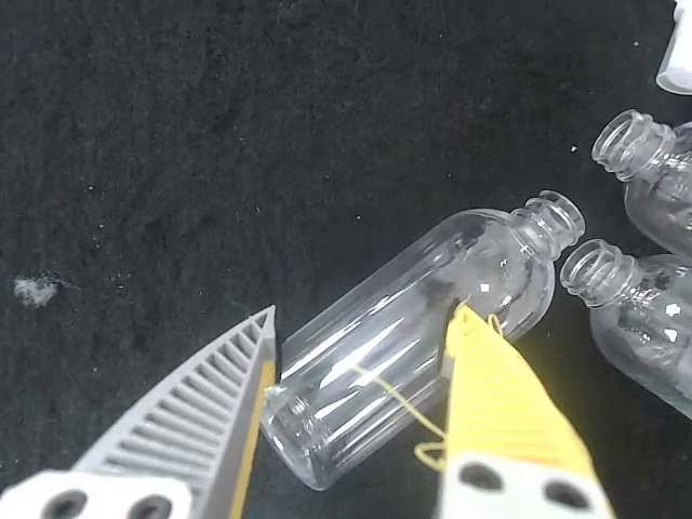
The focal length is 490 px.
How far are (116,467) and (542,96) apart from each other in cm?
17.2

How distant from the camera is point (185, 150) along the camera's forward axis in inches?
6.67

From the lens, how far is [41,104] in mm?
168

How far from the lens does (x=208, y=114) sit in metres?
0.170

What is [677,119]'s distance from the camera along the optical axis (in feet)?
0.588

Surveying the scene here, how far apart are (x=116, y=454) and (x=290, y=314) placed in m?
0.091

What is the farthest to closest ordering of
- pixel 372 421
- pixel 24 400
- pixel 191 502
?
pixel 24 400 > pixel 372 421 > pixel 191 502

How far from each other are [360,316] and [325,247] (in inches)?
1.28

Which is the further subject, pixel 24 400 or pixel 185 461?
pixel 24 400

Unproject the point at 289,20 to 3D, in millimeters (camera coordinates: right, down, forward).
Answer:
(-15, -81, 172)

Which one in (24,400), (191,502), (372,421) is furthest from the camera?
(24,400)

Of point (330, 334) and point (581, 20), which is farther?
point (581, 20)

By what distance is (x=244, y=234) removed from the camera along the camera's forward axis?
170 mm

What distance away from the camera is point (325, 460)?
13.8 centimetres

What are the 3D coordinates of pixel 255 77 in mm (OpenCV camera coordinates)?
(-27, -61, 171)

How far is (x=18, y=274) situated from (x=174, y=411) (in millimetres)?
105

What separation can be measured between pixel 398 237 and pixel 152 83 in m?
0.100

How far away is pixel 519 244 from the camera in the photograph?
0.479ft

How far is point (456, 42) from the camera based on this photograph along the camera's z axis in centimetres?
17.5

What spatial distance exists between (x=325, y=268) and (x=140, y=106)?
0.085 meters

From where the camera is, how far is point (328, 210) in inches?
6.75

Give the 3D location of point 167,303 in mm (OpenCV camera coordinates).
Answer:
(-57, 18, 168)

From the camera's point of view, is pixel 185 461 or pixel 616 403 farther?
pixel 616 403
